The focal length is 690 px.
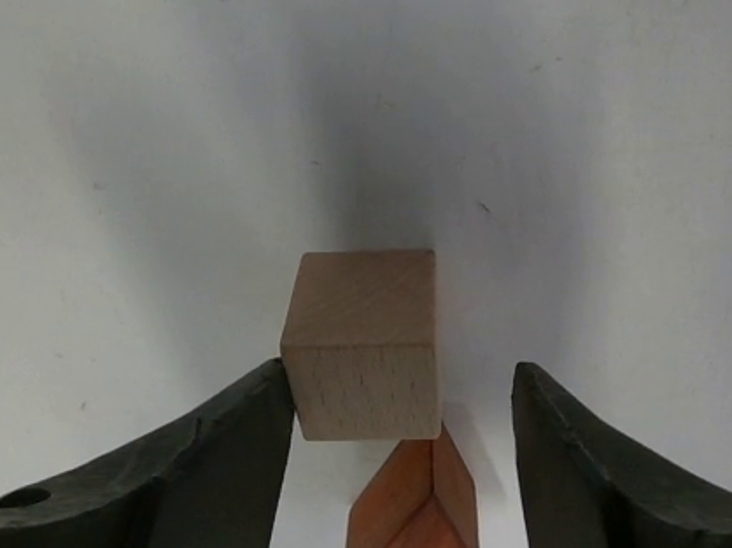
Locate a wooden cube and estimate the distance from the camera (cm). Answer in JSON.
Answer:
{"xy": [361, 344], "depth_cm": 13.0}

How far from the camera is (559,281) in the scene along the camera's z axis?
15.5 centimetres

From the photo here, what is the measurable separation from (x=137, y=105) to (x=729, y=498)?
0.12 m

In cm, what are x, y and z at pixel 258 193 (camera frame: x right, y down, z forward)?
(-2.2, -1.7, 14.7)

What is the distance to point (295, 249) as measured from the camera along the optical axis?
15.5 centimetres

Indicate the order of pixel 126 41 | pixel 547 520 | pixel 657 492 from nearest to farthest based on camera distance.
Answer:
pixel 657 492 → pixel 547 520 → pixel 126 41

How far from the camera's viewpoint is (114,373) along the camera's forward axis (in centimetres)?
18.6

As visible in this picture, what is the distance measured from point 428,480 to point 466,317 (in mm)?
42

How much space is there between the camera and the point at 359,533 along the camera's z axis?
0.20 meters

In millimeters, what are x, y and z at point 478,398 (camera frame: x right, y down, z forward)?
(30, 33, 182)

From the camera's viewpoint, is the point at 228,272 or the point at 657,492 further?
the point at 228,272

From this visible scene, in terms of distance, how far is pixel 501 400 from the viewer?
0.598 feet

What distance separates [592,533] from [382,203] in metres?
0.09

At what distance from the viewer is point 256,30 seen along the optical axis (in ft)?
0.41

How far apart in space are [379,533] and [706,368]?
0.318ft

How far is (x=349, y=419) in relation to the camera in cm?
14.4

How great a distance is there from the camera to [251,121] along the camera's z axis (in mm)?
136

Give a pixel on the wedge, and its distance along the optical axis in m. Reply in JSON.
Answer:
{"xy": [415, 519], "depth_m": 0.171}

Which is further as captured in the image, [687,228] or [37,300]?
[37,300]
